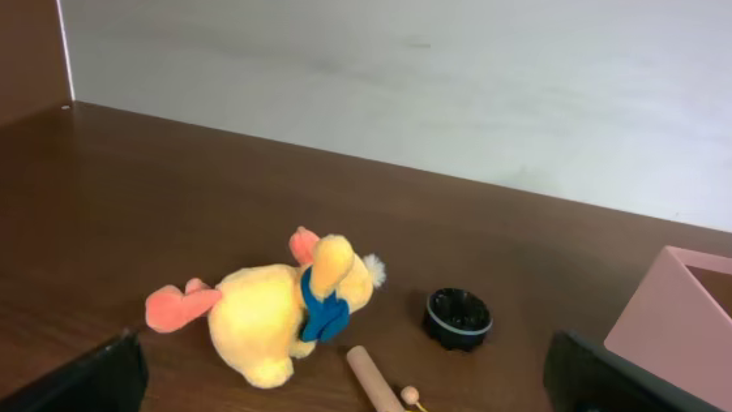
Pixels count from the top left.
Estimate how far from the lens the surface at (252, 72) is.
A: 215.3 centimeters
B: 408.3 centimeters
C: 113.6 centimeters
D: 59.9 centimeters
D
Work out which of the surface at (266, 132) and the surface at (256, 390) is closer to the camera.
A: the surface at (256, 390)
B: the surface at (266, 132)
A
Please tell me the depth of the surface at (518, 97) as seen from the camera.
A: 56.3 centimeters
B: 20.0 centimeters
C: 11.9 centimeters
D: 33.5 centimeters
A
depth of the surface at (731, 60)
A: 51.2 centimeters
B: 27.5 centimeters
C: 95.2 centimeters
A
What's the range from the camera to the surface at (5, 161)?
A: 22.0 centimeters
B: 46.7 centimeters
C: 68.1 centimeters
D: 32.1 centimeters
B
Does the gap between the lens and the surface at (692, 283) exceed 10 centimeters?
A: Yes
B: No
A
